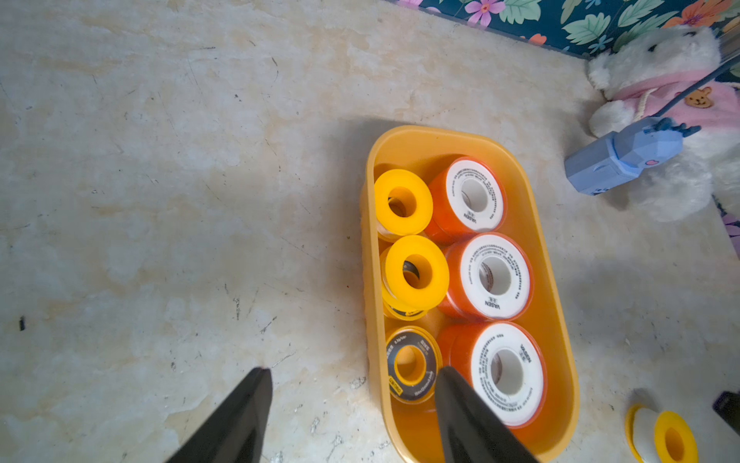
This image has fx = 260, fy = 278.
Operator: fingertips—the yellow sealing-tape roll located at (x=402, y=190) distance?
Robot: Approx. 0.166 metres
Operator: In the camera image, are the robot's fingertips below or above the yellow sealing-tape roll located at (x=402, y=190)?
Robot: Below
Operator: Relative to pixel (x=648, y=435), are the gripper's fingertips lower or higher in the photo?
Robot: Higher
